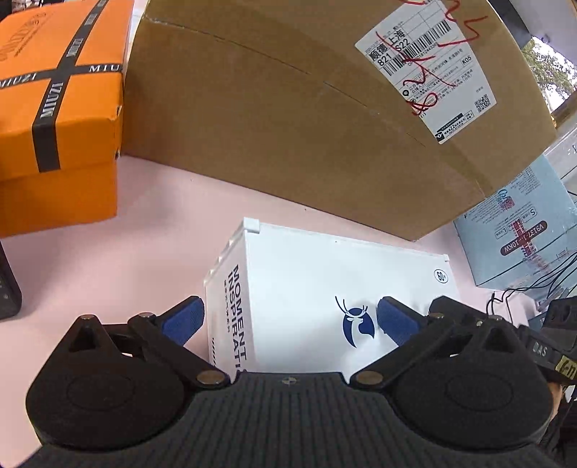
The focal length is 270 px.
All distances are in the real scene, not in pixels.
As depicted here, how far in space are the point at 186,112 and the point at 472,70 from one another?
238mm

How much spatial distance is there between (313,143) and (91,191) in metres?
0.182

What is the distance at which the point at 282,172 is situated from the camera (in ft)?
0.845

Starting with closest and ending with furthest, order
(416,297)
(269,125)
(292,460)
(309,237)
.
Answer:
(292,460) → (309,237) → (416,297) → (269,125)

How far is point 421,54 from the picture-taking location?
5.80 inches

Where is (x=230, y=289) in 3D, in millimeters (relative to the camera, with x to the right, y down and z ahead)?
(-31, 29, 139)

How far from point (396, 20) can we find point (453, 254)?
1.513ft

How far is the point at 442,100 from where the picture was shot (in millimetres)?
179

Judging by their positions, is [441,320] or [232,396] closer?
[232,396]

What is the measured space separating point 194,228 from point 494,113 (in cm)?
30.4

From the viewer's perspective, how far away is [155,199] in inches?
8.73

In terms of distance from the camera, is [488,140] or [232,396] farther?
[488,140]

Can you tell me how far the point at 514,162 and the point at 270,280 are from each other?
319 millimetres

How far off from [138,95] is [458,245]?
1.986ft

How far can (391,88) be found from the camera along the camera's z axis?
0.573ft

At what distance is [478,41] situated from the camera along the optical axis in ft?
0.419

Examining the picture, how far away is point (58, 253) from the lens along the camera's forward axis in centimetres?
15.3

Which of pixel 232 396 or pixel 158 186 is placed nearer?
pixel 232 396

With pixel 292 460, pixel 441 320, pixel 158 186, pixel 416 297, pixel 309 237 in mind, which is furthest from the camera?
pixel 158 186

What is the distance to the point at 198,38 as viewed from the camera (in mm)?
135

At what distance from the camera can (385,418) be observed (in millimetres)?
45

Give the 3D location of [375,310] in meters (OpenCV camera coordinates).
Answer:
(0.051, 0.045, 0.150)

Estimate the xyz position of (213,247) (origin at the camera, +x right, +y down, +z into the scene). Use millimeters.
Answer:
(-66, 11, 230)
